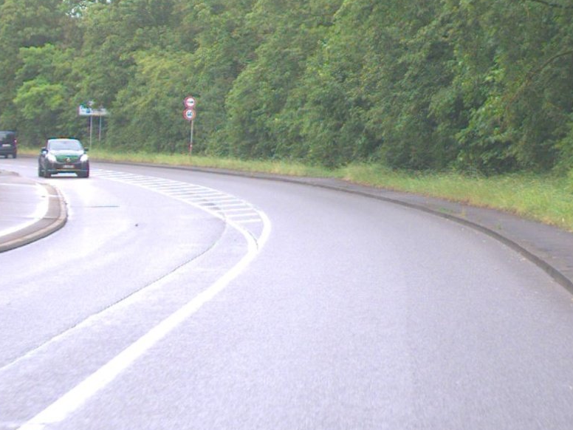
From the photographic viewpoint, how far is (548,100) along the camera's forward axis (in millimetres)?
70411

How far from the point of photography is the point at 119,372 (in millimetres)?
17051

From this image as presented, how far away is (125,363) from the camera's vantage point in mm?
17670

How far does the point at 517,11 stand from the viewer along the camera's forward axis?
221ft

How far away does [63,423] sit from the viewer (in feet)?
45.8
